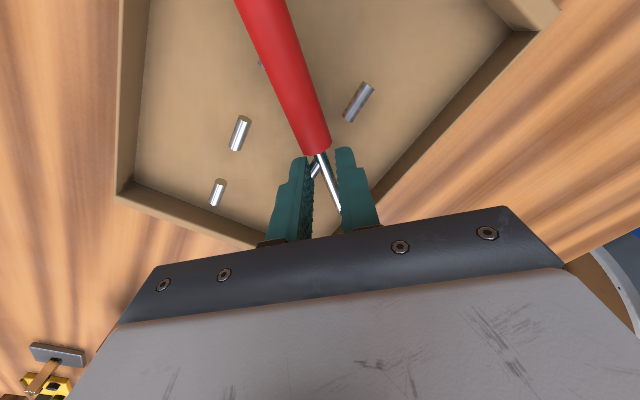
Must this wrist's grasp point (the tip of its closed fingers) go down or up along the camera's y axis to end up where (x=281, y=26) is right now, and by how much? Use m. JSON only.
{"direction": "up", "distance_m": 0.047}

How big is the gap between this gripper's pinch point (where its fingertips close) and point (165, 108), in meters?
0.115

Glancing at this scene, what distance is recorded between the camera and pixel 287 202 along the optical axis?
0.109m

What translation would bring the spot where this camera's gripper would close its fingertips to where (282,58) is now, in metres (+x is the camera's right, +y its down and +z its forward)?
(-0.019, -0.038, -0.053)

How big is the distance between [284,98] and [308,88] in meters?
0.013

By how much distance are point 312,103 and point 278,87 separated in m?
0.018

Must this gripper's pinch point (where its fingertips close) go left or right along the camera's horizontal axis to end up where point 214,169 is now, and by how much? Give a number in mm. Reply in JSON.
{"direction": "left", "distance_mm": 88}

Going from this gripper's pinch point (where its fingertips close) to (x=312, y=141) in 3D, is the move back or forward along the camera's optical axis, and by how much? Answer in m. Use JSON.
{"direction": "back", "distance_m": 0.026}

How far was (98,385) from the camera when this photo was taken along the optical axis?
0.164 feet

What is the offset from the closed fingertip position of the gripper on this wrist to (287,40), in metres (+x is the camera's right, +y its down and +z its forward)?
(-0.016, -0.044, -0.055)

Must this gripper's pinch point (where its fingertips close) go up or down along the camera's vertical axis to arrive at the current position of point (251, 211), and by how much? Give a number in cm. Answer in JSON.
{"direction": "down", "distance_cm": 3.4}

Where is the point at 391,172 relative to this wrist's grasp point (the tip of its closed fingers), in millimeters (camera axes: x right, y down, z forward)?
(52, 2, 24)

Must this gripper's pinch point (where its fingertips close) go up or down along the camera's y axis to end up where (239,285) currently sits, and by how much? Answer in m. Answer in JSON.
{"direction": "down", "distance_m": 0.047}

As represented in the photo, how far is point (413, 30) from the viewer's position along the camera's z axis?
127mm

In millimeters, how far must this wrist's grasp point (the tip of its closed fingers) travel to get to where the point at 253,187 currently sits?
74

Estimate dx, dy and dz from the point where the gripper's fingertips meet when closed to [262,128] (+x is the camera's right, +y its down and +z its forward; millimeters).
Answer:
(-44, -28, 11)

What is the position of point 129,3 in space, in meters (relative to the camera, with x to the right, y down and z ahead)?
(-0.092, -0.094, 0.109)

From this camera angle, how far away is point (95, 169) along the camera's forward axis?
187 millimetres

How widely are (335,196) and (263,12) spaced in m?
0.106

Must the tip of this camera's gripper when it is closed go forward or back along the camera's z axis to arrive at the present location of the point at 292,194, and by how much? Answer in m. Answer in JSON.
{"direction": "back", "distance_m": 0.038}
